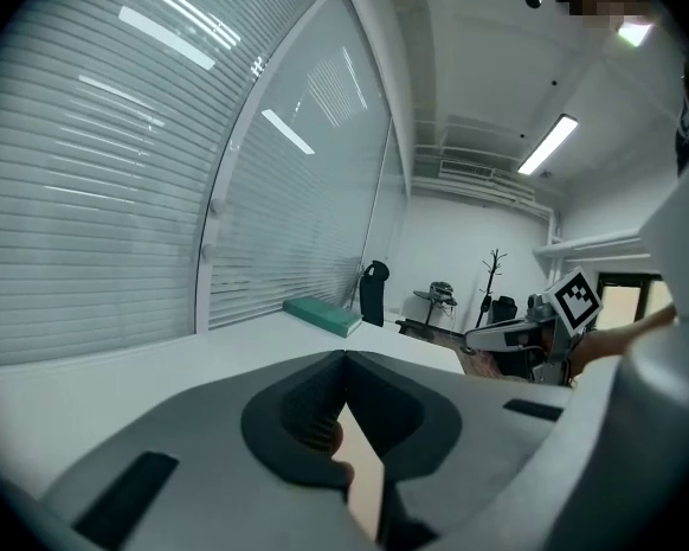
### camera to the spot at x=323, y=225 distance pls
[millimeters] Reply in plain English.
750 mm from the camera.

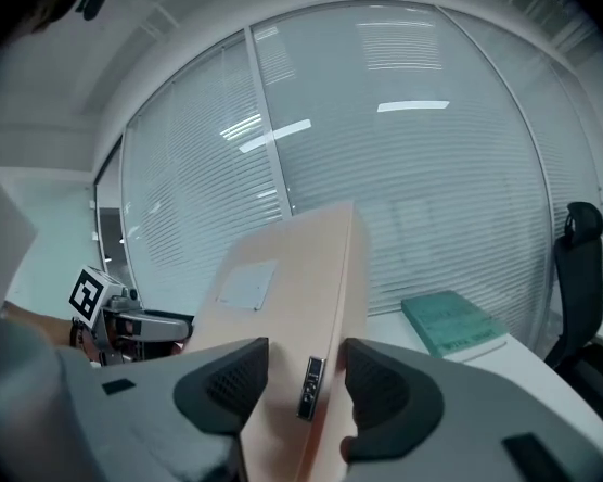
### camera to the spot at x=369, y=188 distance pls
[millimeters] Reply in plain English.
454 mm from the camera.

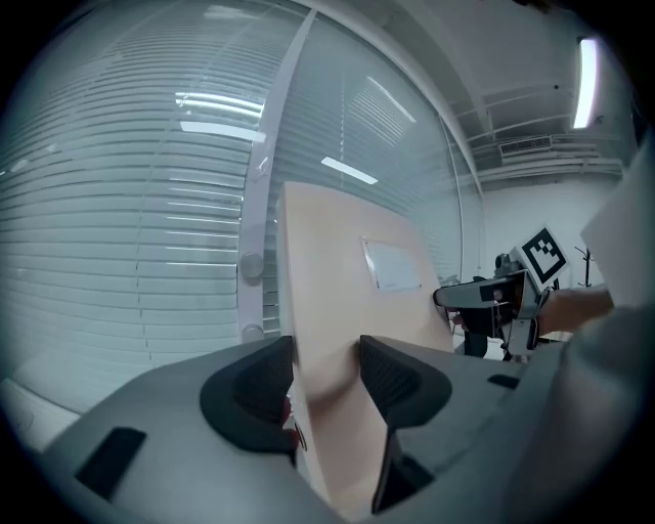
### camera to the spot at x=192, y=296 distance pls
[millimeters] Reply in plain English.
171 mm from the camera.

